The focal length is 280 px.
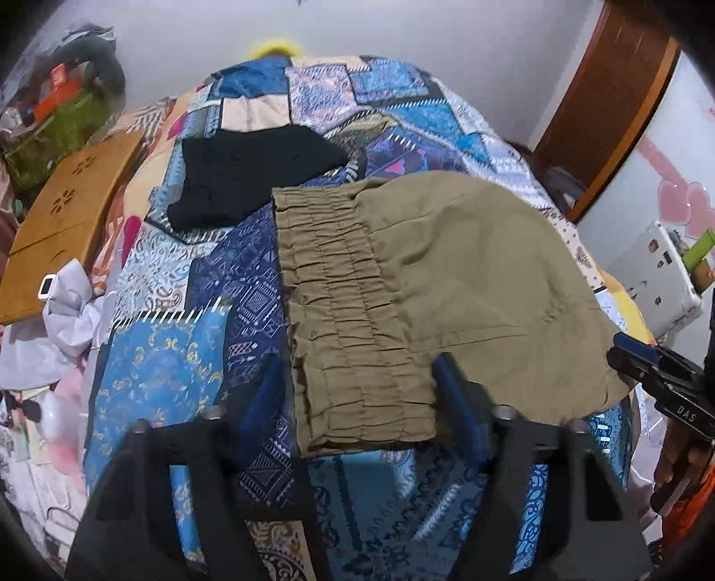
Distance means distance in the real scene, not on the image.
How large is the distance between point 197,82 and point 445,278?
163.0 centimetres

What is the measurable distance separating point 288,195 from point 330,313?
0.098 m

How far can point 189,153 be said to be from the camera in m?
0.379

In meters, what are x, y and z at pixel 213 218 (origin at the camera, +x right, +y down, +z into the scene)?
(-0.188, -0.090, 0.312)

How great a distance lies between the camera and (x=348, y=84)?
57.5 centimetres

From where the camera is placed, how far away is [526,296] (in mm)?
141

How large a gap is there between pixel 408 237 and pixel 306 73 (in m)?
0.687

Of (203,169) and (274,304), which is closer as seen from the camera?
(274,304)

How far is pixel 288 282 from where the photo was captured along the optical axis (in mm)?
132

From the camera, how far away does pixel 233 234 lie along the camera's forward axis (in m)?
0.286

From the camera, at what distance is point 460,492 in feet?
0.316

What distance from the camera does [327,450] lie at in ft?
0.331

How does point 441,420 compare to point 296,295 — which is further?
point 296,295

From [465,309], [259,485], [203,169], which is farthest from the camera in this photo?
[203,169]

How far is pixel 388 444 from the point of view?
10.0 centimetres

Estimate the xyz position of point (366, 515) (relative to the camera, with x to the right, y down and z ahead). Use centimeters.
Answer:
(0.4, 9.9, 8.9)

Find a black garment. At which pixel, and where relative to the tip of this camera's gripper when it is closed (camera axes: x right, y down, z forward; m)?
[250, 179], offset (-0.159, -0.196, 0.233)

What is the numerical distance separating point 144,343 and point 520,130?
2.691 metres
